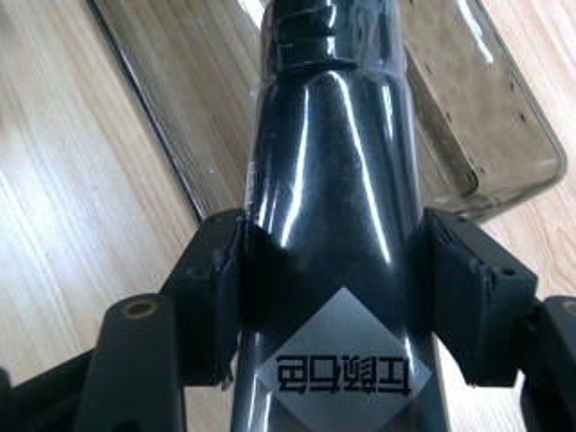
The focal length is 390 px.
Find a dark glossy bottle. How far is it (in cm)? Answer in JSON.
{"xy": [339, 373], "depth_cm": 7.7}
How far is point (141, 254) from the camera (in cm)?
23.9
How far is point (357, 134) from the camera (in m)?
0.086
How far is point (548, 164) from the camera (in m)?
0.177
